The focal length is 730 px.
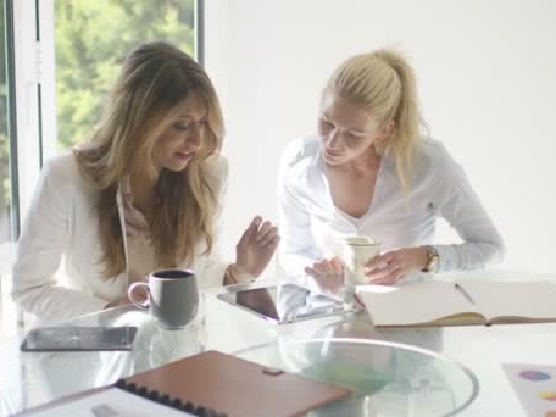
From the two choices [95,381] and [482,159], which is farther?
[482,159]

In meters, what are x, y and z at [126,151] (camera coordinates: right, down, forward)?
(-0.35, -0.13, 1.67)

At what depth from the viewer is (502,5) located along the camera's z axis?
2.78 meters

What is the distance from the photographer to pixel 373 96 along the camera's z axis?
6.31 ft

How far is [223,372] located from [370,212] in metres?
1.11

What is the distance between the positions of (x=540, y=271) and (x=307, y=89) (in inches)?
50.4

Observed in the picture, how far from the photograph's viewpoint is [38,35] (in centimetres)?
263

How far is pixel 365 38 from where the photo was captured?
3.13 meters

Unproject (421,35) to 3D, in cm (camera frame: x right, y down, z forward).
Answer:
(58, -70, 298)

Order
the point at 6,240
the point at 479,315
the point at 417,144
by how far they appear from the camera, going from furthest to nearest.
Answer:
the point at 6,240 → the point at 417,144 → the point at 479,315

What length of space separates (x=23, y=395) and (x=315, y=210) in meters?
1.26

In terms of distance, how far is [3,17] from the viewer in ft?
8.23

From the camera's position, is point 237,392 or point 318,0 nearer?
point 237,392

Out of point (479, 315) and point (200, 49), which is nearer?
point (479, 315)

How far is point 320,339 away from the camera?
50.9 inches

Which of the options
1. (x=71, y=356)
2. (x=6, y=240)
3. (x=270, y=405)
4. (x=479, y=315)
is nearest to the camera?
(x=270, y=405)

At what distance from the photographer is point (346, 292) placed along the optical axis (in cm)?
158

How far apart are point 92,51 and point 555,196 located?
190cm

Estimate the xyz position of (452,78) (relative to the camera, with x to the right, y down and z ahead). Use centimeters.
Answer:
(70, -52, 293)

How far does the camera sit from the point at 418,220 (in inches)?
82.1

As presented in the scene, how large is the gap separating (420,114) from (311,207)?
1.35 ft

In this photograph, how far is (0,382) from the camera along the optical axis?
3.52ft

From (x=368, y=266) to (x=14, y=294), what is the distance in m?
0.79
